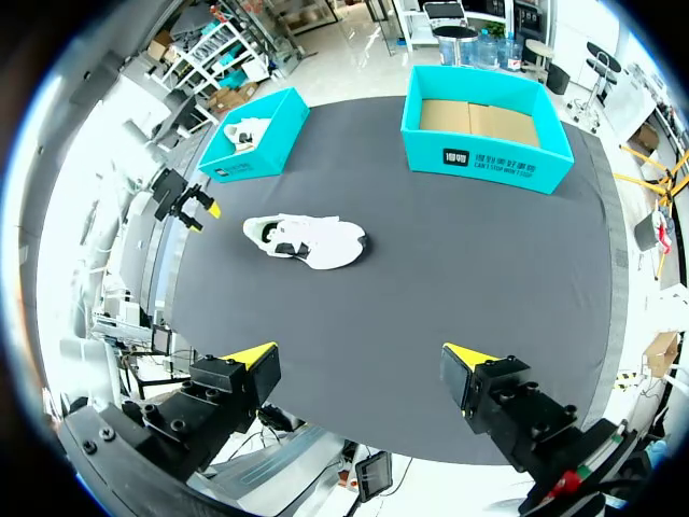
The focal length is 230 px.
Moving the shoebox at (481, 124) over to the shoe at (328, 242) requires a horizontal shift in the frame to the left.
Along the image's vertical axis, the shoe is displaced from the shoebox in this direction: down.
